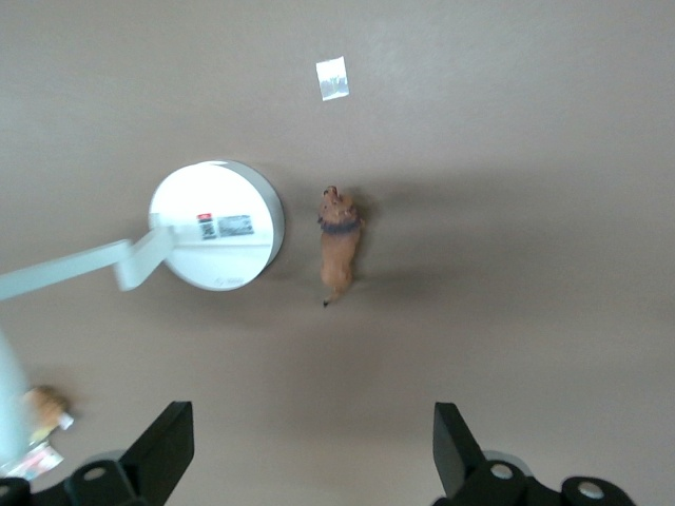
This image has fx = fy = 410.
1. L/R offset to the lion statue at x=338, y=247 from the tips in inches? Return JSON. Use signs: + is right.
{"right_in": 0.3}
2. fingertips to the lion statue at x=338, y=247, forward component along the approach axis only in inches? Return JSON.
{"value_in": 6.7}
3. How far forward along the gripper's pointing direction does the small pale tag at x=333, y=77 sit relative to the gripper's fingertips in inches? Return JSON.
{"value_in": 7.7}
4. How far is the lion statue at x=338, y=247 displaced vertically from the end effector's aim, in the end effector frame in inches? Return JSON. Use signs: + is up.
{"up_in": 2.2}
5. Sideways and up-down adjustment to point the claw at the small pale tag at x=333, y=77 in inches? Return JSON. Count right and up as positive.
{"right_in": 0.2, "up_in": 7.8}
